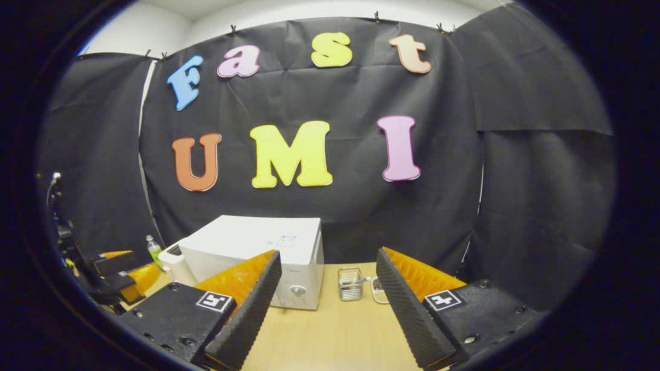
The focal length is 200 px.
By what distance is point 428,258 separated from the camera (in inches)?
33.96

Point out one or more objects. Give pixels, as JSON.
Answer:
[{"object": "wire basket", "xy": [350, 284]}]

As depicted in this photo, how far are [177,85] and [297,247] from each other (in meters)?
1.156

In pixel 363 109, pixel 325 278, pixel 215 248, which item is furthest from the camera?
pixel 363 109

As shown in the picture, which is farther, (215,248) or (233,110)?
(233,110)

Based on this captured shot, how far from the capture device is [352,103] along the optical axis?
0.801m

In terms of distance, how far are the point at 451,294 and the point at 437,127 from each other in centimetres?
91.0

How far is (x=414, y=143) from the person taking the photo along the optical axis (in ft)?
2.600

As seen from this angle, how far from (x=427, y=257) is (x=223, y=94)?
1.376 meters

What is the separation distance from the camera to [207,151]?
0.807 m

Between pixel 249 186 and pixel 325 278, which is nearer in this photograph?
pixel 325 278

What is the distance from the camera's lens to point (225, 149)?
0.802 meters

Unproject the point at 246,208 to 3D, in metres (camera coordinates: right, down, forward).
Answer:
(-0.392, 0.128, 0.857)

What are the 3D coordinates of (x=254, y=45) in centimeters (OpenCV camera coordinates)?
(-38.7, -82.2, 71.2)

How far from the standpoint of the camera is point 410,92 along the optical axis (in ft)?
2.508

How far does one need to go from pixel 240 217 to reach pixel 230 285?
725mm

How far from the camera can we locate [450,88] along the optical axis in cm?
72.4

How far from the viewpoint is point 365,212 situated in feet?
2.804
